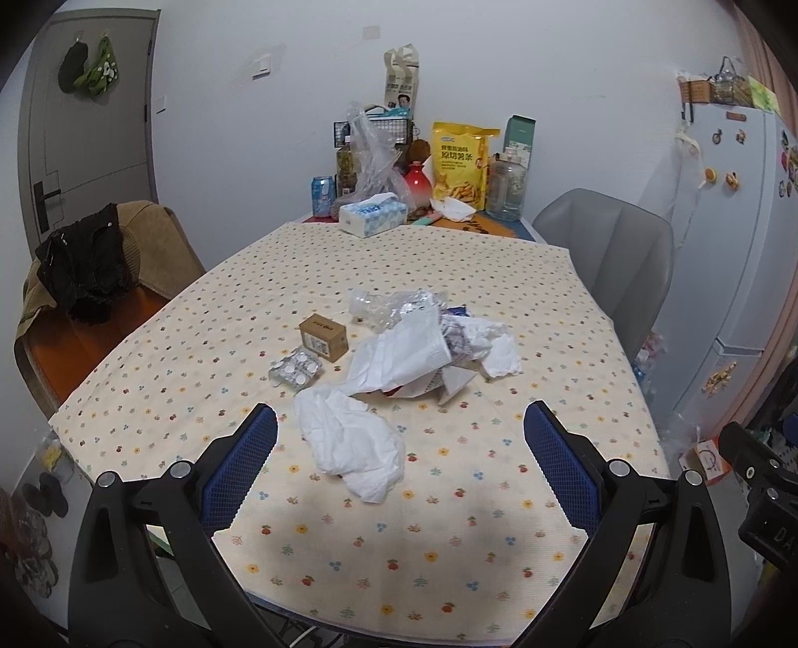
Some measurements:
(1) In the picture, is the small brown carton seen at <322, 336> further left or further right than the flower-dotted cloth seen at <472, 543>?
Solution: left
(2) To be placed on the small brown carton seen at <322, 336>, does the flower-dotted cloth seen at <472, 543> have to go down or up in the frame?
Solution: up
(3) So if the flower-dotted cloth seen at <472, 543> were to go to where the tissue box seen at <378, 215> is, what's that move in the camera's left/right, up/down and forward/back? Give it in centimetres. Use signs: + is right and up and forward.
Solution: (-9.3, 37.5, 47.8)
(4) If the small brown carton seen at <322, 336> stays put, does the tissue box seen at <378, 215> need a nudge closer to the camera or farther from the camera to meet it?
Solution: closer
